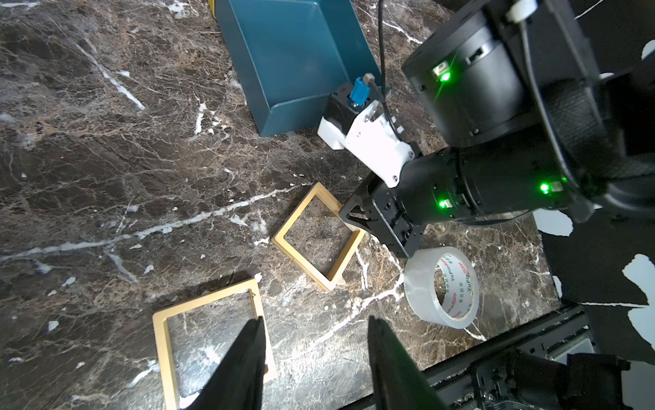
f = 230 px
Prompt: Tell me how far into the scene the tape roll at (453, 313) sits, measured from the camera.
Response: ~0.318 m.

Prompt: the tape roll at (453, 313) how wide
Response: ~0.105 m.

